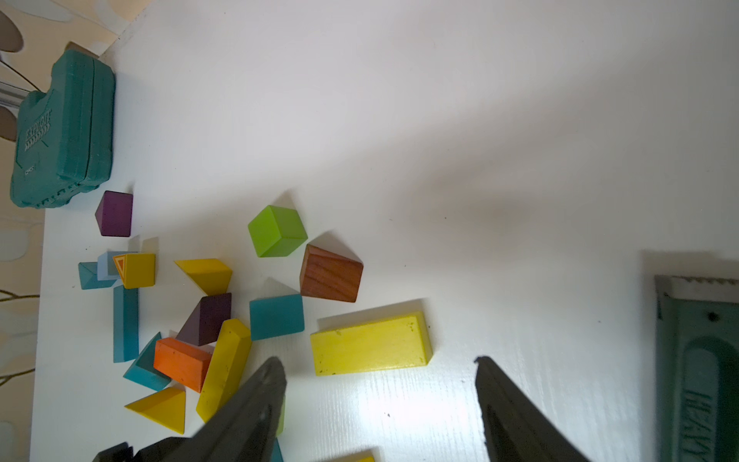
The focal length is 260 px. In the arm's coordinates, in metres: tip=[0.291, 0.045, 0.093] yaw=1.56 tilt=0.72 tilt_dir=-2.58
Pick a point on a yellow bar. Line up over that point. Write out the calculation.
Yellow bar: at (388, 343)
Spot straight below the gripper: (431, 323)
Offset right in the image ~ -0.026 m
Offset up in the image ~ -0.012 m
Image right, in the arm's axes = (cos(yaw), sin(yaw)) = (cos(1.56), sin(1.56)) = (0.011, 1.000)
Image up, in the arm's axes = (-sin(yaw), cos(yaw)) = (-1.000, 0.011)
Move = offset right * image right + offset up * image up = -0.026 * (0.011, 1.000) + (-0.012) * (-1.000, 0.011) = (0.012, -0.026) m
Target = tip + move = (0.291, 0.045) + (0.012, -0.026) = (0.303, 0.019) m
Distance to move = sqrt(0.012**2 + (-0.026)**2) = 0.029 m
Lined up already (within 0.02 m)? 0.029 >= 0.02, so no
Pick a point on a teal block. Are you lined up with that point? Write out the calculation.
Teal block: at (275, 315)
Spot straight below the gripper: (431, 323)
Offset right in the image ~ -0.126 m
Offset up in the image ~ -0.003 m
Image right, in the arm's axes = (cos(yaw), sin(yaw)) = (cos(1.56), sin(1.56)) = (0.011, 1.000)
Image up, in the arm's axes = (-sin(yaw), cos(yaw)) = (-1.000, 0.011)
Move = offset right * image right + offset up * image up = -0.126 * (0.011, 1.000) + (-0.003) * (-1.000, 0.011) = (0.002, -0.126) m
Target = tip + move = (0.291, 0.045) + (0.002, -0.126) = (0.293, -0.081) m
Distance to move = sqrt(0.002**2 + (-0.126)**2) = 0.126 m
Lined up (within 0.02 m)? 0.126 >= 0.02, so no
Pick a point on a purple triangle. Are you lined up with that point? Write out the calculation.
Purple triangle: at (198, 332)
Spot straight below the gripper: (431, 323)
Offset right in the image ~ -0.214 m
Offset up in the image ~ -0.025 m
Image right, in the arm's axes = (cos(yaw), sin(yaw)) = (cos(1.56), sin(1.56)) = (0.011, 1.000)
Image up, in the arm's axes = (-sin(yaw), cos(yaw)) = (-1.000, 0.011)
Move = offset right * image right + offset up * image up = -0.214 * (0.011, 1.000) + (-0.025) * (-1.000, 0.011) = (0.023, -0.214) m
Target = tip + move = (0.291, 0.045) + (0.023, -0.214) = (0.314, -0.169) m
Distance to move = sqrt(0.023**2 + (-0.214)**2) = 0.215 m
Lined up (within 0.02 m)? 0.215 >= 0.02, so no
